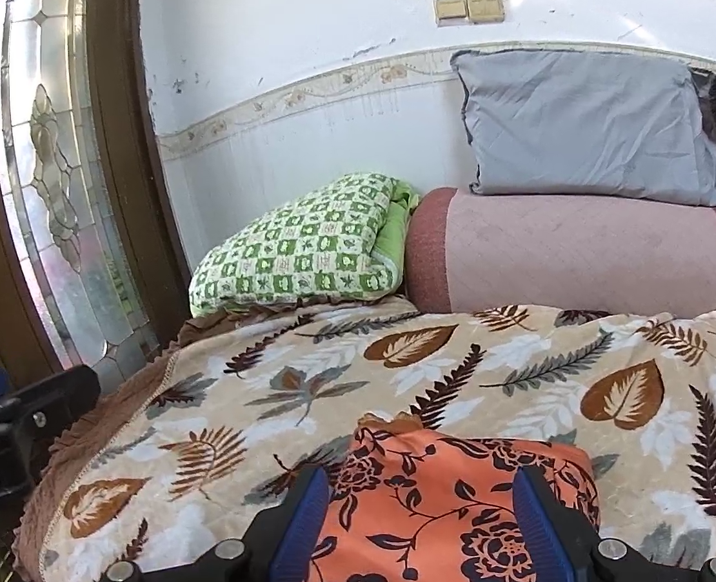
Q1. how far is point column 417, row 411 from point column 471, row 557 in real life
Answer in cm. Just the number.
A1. 27.3

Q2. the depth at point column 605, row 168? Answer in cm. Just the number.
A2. 71.2

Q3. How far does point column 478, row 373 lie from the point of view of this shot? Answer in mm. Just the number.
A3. 553

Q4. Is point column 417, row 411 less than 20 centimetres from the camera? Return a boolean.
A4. false

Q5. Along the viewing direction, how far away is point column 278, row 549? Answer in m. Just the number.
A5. 0.074

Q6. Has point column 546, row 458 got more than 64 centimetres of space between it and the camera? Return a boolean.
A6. false

